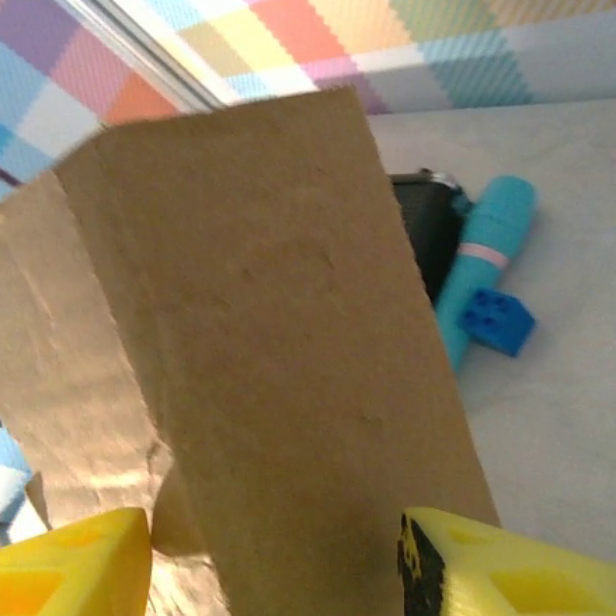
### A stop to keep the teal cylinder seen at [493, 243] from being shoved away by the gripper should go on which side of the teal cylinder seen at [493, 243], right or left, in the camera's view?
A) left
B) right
B) right

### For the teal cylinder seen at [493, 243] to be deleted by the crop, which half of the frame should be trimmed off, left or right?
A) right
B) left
A) right

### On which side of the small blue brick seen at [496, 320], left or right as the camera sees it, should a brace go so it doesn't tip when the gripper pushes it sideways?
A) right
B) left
A) right

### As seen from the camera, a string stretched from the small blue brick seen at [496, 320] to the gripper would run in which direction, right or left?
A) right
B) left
B) left

